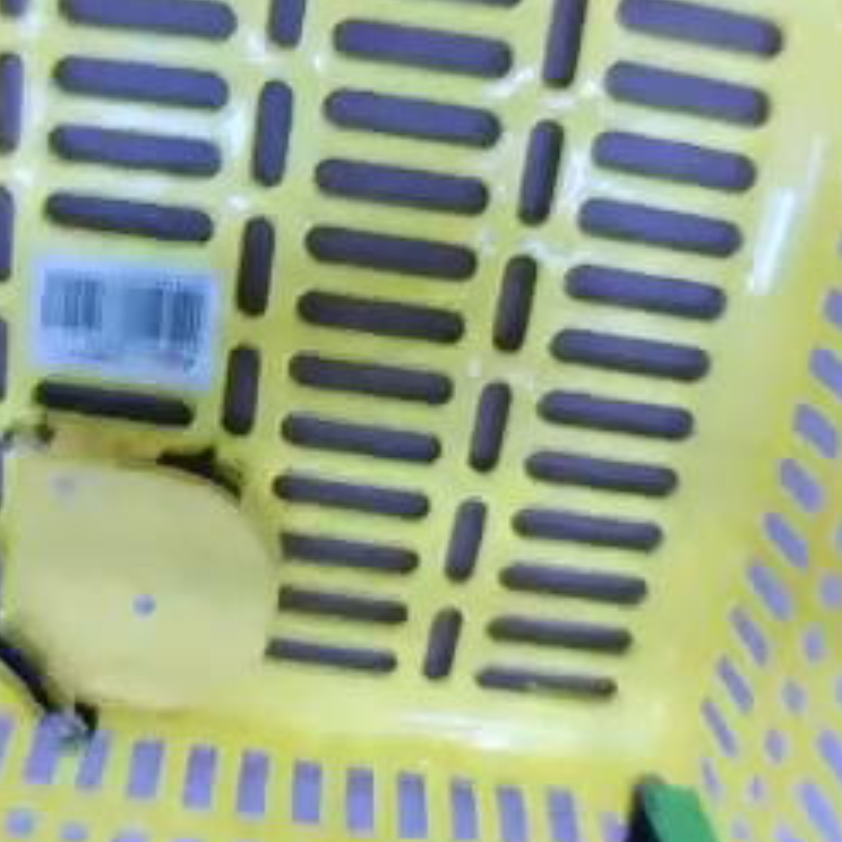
the barcode sticker depth (from camera) (cm) = 25
the barcode sticker len (cm) = 4
dist the barcode sticker @ (117,320) to the yellow basket @ (707,79) (cm) = 13
